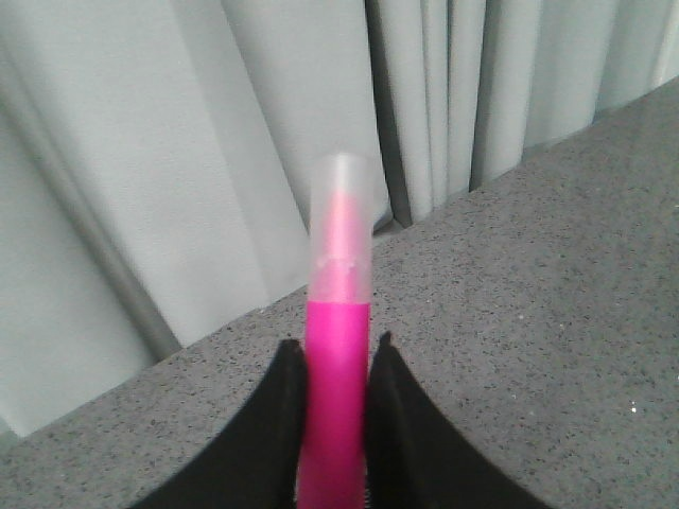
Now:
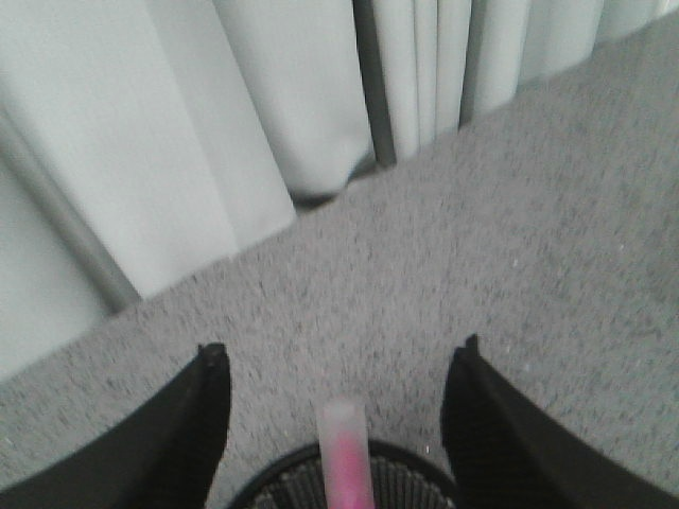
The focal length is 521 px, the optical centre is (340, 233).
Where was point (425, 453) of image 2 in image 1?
hidden
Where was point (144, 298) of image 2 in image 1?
[185, 347]
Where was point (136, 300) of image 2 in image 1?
[177, 349]
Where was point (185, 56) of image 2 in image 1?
[231, 139]
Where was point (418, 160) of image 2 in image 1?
[432, 220]
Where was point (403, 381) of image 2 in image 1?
hidden
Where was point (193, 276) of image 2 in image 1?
[228, 326]
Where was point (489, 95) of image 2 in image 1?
[497, 161]
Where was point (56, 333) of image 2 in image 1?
[107, 377]
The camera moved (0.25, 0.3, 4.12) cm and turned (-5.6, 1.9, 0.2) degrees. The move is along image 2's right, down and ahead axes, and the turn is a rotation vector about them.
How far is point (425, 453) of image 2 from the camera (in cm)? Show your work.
Same point in image 1: hidden, so can't triangulate
Depth by eye ≈ 26.3 cm
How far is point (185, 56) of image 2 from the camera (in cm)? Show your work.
Same point in image 1: (231, 139)
Lens distortion: small
Corrected for the turn = (231, 139) rotated by (5.6, -1.9, -0.2) degrees = (210, 85)
Shift in y = 85 - 56 = 29 px
Pixels from centre = 85 - 233 = -148 px
Depth = (focal length * move down - pixels from centre * move ahead) / shift = (521 * 0.3 - (-148) * 4.12) / 29 = (156.3 - (-609.76)) / 29 = 766.06 / 29 = 26.4 cm
